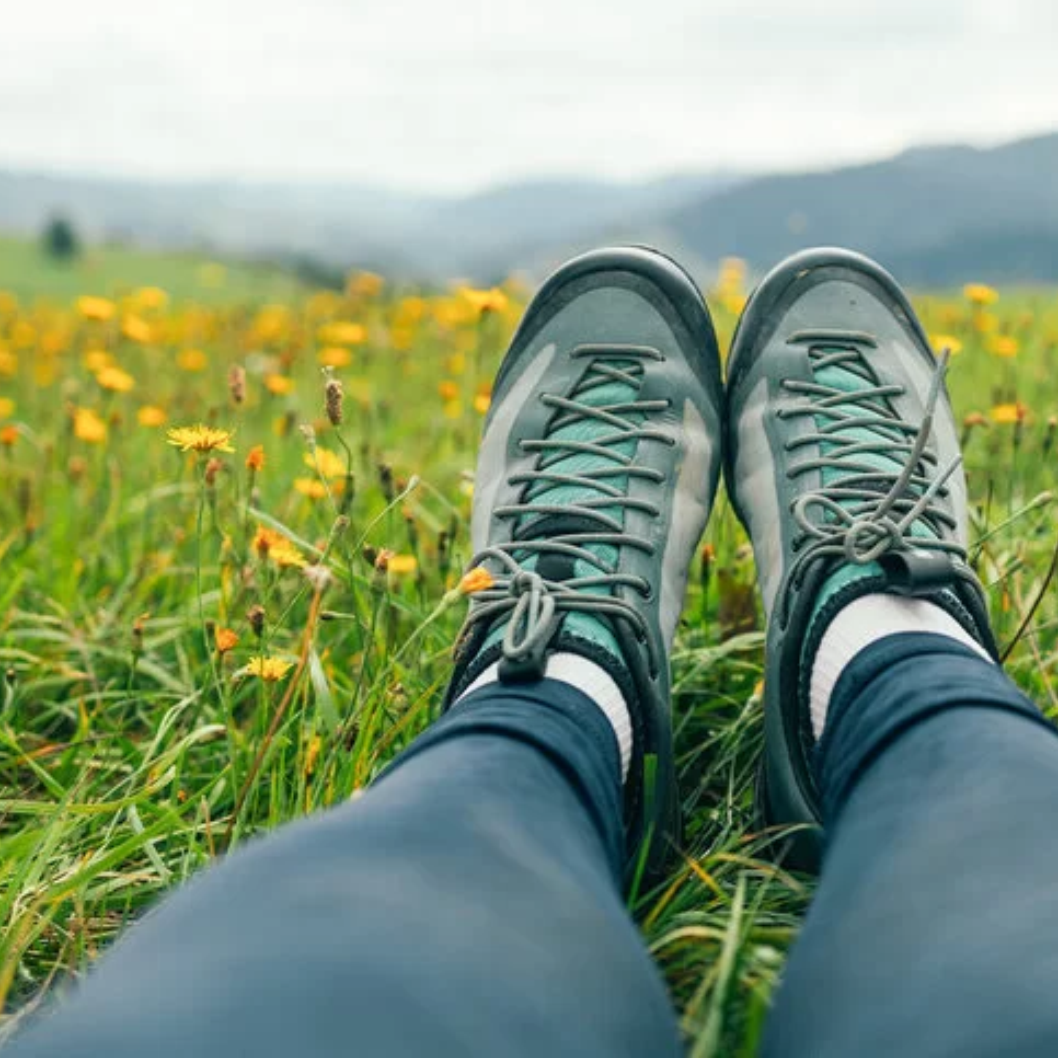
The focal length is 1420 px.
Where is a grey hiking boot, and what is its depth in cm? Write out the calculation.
Position in the image: (599, 498)
Endpoints: (612, 248), (629, 853)
Size in pixels = sqrt((629 - 612)^2 + (853 - 248)^2) = 605 px
Physical size ≈ 28.6 cm
Depth = focal length * physical size / size in pixels = 1420 * 28.6 / 605 = 67.1 cm
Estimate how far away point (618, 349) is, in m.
0.73
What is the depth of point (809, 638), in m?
0.54
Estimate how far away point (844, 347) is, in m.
0.76
